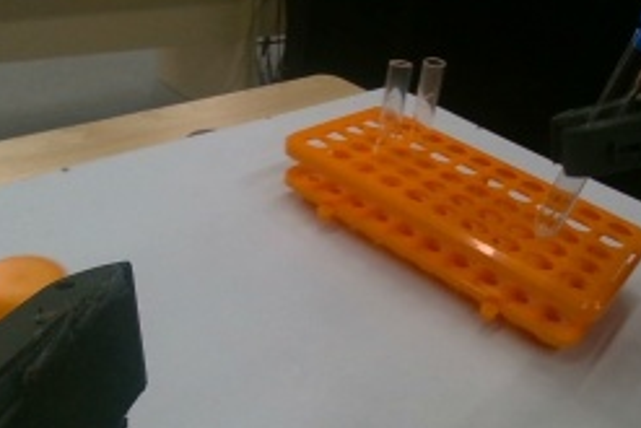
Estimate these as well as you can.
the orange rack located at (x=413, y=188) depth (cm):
38
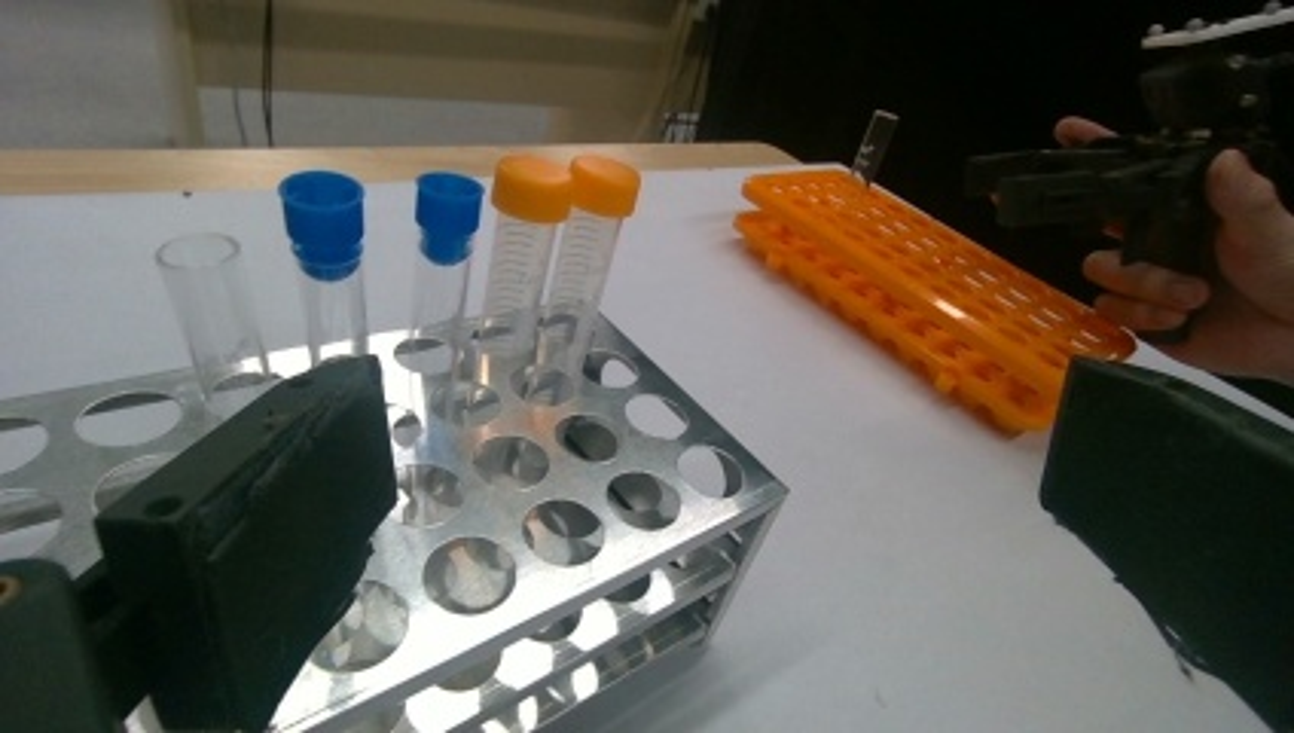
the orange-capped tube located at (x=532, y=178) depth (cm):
17
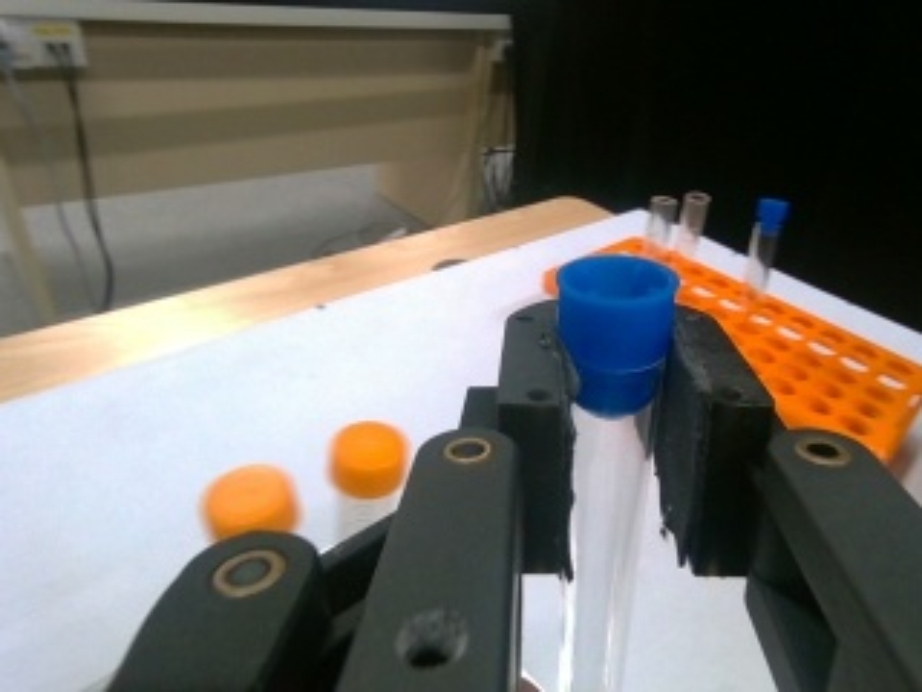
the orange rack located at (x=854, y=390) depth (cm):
37
